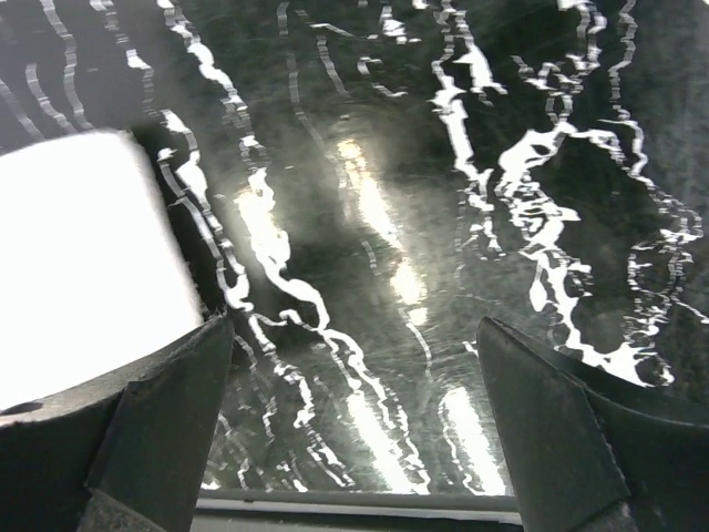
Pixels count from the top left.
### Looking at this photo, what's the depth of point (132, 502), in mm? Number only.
83

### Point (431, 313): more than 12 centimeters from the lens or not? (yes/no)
Yes.

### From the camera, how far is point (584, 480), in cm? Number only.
8

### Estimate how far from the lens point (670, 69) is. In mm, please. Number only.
150

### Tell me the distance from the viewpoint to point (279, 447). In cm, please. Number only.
33

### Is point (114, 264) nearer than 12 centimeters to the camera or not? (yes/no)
No.

